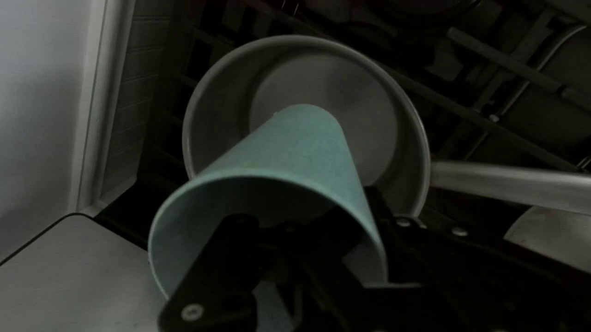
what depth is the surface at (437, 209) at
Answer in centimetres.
36.1 cm.
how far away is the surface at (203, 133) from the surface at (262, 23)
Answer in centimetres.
12.4 cm.
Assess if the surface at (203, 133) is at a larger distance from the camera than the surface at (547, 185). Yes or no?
Yes.
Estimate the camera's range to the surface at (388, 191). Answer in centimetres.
33.0 cm.
